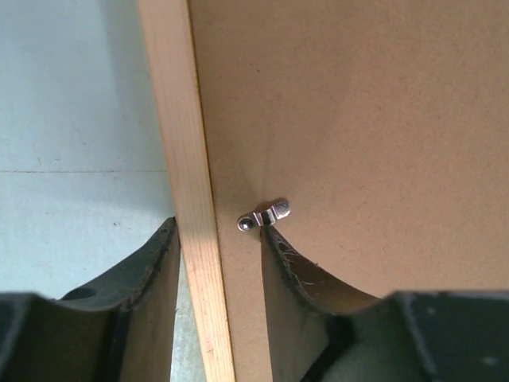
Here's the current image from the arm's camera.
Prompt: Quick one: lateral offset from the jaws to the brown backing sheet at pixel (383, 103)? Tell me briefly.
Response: 6.4 cm right, roughly.

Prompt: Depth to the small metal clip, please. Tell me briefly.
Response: I'd say 15.3 cm.

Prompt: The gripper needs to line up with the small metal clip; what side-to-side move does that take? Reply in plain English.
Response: 1.5 cm right to line up with the small metal clip.

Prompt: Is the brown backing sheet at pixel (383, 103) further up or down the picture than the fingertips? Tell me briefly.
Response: In the picture, the brown backing sheet at pixel (383, 103) appears further up.

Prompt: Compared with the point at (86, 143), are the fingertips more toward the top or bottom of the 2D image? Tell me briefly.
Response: The fingertips are closer to the bottom edge than the point at (86, 143).

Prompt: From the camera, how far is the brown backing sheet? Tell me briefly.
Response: 13.7 cm from the camera.

